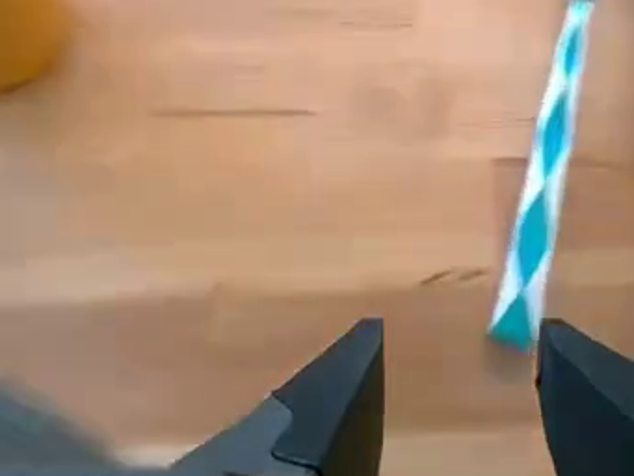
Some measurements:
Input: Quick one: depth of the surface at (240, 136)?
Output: 211mm
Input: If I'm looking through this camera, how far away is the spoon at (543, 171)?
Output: 197mm
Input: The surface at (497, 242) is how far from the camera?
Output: 197mm
